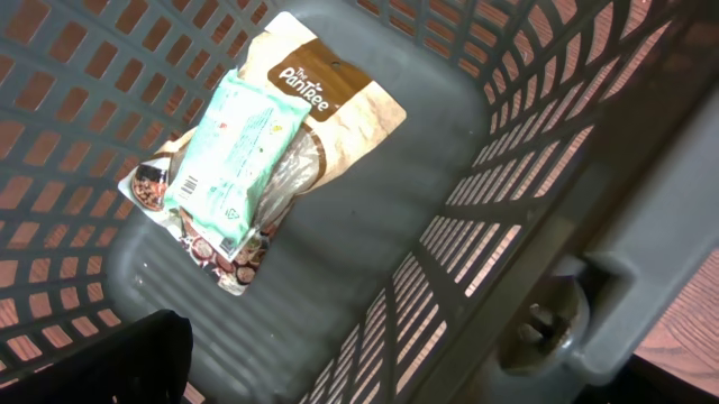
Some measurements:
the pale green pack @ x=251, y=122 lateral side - left
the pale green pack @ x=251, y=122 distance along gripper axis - 8.7 inches
